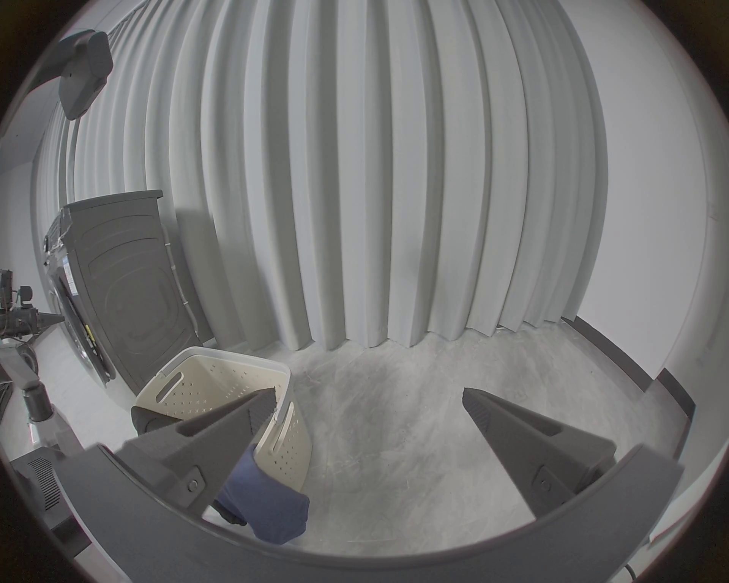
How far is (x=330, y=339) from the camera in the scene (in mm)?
919

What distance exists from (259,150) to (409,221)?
61.6cm

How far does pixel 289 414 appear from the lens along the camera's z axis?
1.159 feet

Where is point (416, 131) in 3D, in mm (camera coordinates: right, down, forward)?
(181, -566, 575)

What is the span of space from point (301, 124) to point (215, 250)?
2.158 ft

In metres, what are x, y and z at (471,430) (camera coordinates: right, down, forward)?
(0.359, 0.473, 0.537)

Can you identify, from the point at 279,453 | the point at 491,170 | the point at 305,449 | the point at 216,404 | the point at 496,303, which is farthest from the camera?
the point at 496,303

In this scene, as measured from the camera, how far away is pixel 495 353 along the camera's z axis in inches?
34.13

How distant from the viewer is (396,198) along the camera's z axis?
0.722m

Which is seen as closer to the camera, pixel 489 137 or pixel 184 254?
pixel 489 137

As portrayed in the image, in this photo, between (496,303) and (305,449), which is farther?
(496,303)

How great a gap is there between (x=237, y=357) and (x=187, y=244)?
64.1 cm

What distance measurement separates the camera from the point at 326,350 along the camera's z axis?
953mm

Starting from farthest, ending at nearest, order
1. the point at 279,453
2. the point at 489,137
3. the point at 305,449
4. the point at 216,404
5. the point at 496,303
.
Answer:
the point at 496,303 > the point at 489,137 > the point at 216,404 > the point at 305,449 > the point at 279,453

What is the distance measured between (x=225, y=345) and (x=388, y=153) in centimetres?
120.7

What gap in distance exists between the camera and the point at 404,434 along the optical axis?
0.557 metres

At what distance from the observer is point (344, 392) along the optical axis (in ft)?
2.397

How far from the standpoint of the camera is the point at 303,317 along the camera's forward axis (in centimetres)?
92.3

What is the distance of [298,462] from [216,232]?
838mm

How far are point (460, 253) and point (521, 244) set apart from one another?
0.357 meters

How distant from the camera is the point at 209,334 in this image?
2.875 feet

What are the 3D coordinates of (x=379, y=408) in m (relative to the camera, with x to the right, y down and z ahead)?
(0.052, 0.427, 0.659)

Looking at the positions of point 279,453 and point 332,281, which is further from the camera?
point 332,281
